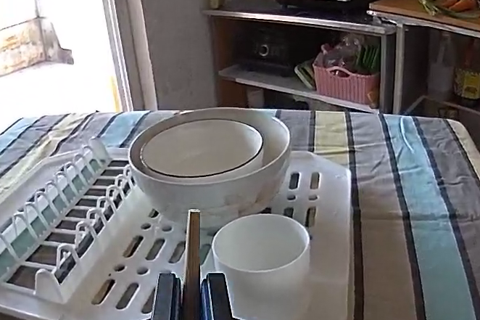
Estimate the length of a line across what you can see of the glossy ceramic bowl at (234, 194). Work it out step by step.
Real size: about 14.4 cm
Edges: (141, 190), (289, 141)
Apparent size = sqrt((289 - 141)^2 + (190 - 141)^2) = 156 px
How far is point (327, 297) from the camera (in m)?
0.32
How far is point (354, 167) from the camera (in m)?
0.50
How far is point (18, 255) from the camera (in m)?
0.41
